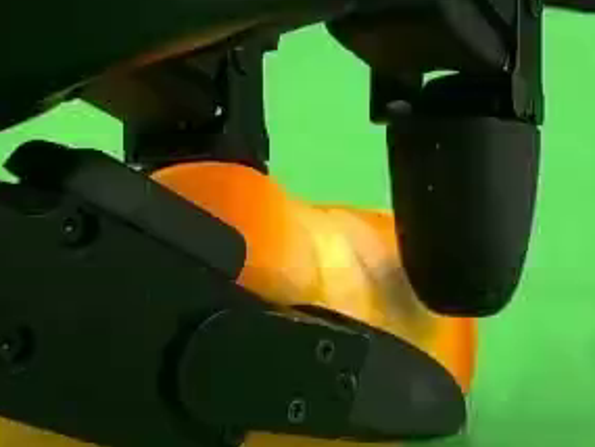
- Depth to the surface at (113, 377), please.
- Around 9.2 cm.
- I need to know if the surface at (562, 372) is closer than 10 cm to the camera.
- Nope
- Find the distance between the surface at (272, 88) and the camera.
- Close to 40.7 cm.
- Give me the range from the camera to the surface at (573, 34).
- The depth is 46.5 cm.
